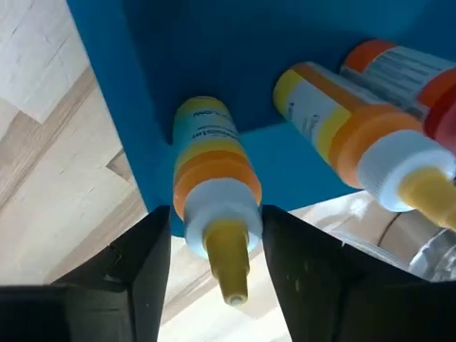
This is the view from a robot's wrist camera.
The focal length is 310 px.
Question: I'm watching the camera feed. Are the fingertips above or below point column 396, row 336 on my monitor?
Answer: above

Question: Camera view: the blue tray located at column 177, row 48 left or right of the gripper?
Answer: left

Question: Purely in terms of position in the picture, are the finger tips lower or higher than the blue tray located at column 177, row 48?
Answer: lower

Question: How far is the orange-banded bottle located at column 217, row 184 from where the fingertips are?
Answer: 1.7 centimeters

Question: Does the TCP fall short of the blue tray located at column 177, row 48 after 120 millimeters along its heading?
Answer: no

